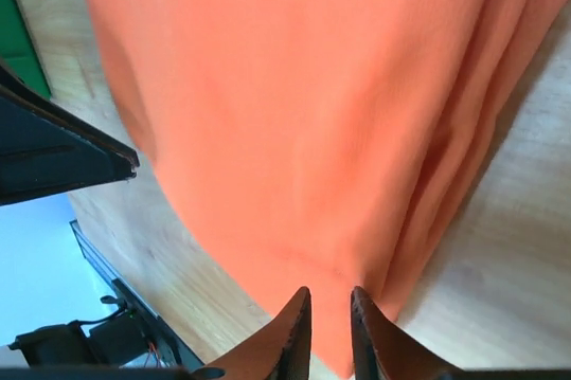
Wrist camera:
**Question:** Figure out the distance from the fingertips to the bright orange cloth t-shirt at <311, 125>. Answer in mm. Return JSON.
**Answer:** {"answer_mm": 63}

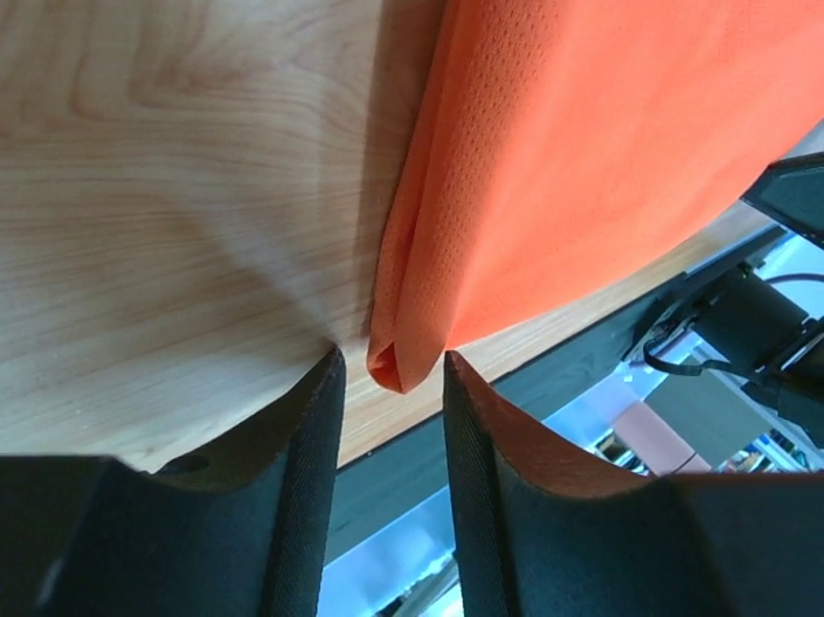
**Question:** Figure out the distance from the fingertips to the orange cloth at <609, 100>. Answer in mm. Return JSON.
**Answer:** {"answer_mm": 88}

